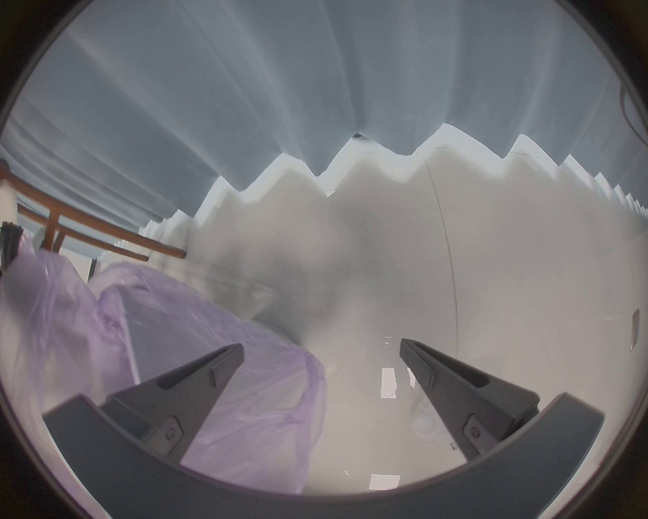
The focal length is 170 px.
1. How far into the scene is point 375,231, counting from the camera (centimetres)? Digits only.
28.7
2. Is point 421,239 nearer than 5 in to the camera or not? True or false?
false
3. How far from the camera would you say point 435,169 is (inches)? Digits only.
11.0
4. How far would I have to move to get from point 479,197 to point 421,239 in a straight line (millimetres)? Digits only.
146
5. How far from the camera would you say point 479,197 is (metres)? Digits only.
0.237
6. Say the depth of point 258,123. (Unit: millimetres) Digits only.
289
